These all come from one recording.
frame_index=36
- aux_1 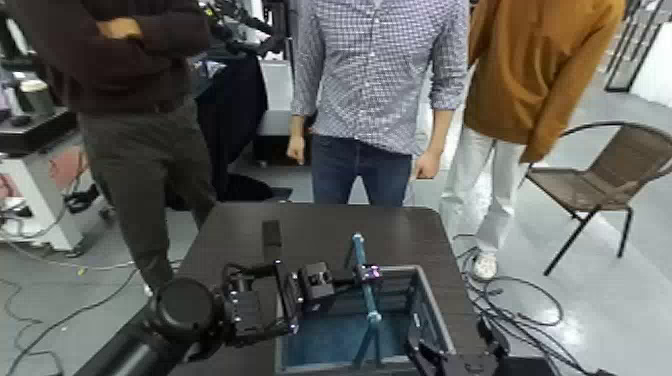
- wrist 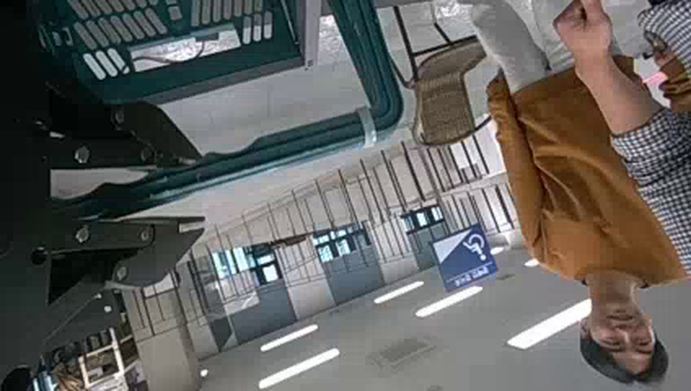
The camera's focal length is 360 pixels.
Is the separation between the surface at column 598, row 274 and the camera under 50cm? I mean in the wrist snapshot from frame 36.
No.

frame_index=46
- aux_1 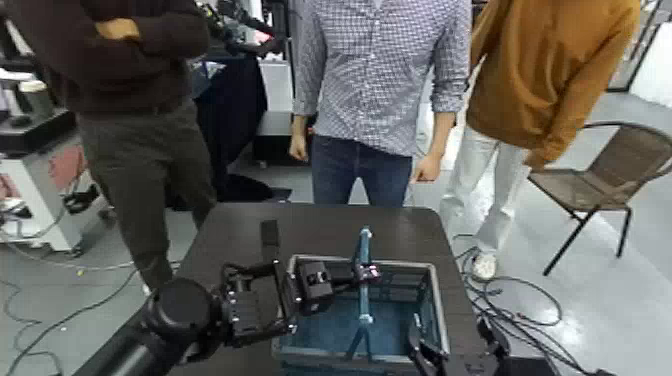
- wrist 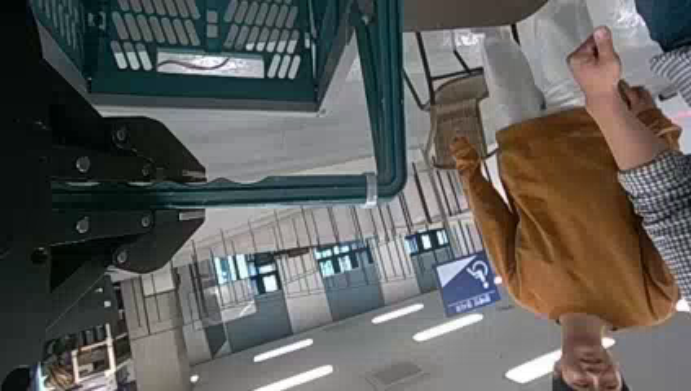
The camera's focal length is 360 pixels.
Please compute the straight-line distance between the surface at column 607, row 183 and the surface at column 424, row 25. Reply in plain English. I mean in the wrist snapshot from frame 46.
About 72cm.

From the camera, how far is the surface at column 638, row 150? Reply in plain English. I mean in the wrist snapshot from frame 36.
Depth: 62cm.

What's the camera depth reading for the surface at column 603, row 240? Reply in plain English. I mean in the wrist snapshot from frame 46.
It's 92cm away.

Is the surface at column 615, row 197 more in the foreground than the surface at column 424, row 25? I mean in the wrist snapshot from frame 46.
No.

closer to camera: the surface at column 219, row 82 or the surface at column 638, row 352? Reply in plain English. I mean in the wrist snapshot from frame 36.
Should be the surface at column 219, row 82.

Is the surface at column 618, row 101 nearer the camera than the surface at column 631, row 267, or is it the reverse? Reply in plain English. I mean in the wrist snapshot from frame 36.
The surface at column 618, row 101 is the nearer one.

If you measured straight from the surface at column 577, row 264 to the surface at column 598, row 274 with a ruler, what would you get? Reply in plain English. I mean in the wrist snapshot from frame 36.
Straight line: 6cm.

